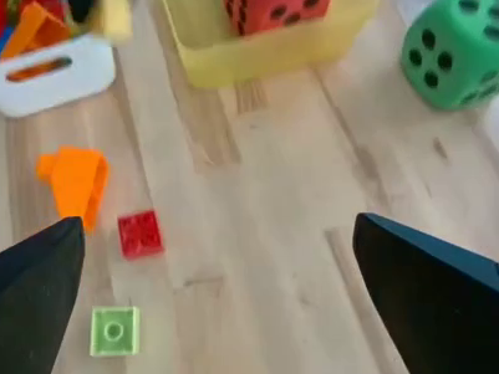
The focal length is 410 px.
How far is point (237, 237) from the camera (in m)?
0.335
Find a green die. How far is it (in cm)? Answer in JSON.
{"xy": [482, 35], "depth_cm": 30.9}
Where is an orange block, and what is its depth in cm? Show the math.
Pixel: (75, 169)
Edges: (37, 177), (103, 193)
Span in the image = √((103 - 37)² + (193 - 177)²) = 68 px
Actual span ≈ 5.7 cm
Distance = focal length · actual span / span in the image = 410 · 5.7 / 68 = 34.4 cm
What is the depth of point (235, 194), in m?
0.352
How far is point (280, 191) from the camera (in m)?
0.350
